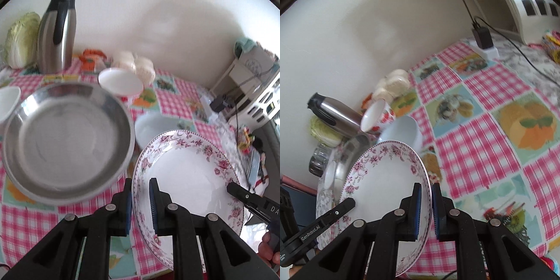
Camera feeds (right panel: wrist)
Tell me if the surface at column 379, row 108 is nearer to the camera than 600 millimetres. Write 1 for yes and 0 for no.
1

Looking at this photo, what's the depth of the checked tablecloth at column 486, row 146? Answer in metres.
0.203 metres

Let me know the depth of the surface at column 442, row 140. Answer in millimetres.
262 millimetres

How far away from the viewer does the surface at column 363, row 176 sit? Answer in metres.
0.200 metres

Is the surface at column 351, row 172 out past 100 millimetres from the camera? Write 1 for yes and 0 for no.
1

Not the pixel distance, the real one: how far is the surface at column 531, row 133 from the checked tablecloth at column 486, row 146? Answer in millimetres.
85 millimetres

